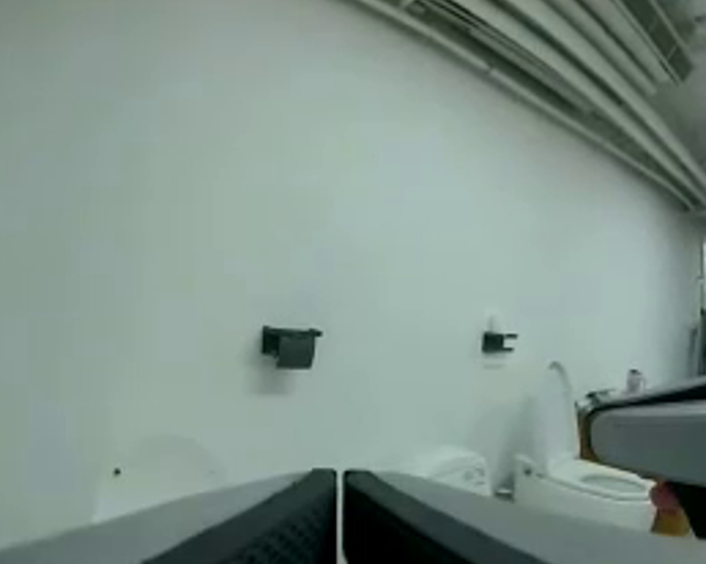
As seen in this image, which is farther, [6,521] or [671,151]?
[671,151]

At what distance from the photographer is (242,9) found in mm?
1303

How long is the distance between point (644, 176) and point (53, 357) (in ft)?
13.832

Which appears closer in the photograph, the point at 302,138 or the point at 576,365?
the point at 302,138

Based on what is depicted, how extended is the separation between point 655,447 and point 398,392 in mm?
1550

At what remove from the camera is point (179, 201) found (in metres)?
1.199

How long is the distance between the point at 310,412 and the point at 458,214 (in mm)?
1081

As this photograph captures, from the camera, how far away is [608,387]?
2.689 metres

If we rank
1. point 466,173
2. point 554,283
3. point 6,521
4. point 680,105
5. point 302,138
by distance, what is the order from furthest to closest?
point 680,105 → point 554,283 → point 466,173 → point 302,138 → point 6,521

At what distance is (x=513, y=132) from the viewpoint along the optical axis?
2121mm

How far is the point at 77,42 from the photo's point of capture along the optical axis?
1012mm

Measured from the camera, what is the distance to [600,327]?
2.605 meters

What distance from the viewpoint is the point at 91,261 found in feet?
3.472

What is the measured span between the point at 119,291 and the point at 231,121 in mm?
656

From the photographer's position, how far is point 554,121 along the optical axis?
2.373 m

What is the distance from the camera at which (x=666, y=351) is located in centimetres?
341.5

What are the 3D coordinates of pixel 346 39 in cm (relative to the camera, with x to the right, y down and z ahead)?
(-2.2, -99.3, 154.5)

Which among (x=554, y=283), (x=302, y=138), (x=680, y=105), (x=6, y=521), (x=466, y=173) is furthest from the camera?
(x=680, y=105)

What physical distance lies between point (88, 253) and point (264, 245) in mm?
546

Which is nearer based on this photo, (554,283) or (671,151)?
(554,283)

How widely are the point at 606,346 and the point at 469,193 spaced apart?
1684 millimetres

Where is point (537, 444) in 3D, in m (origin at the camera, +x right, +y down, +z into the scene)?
(0.883, 0.779, 1.828)

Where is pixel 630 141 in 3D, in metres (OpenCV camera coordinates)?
(2.183, -1.089, 2.821)
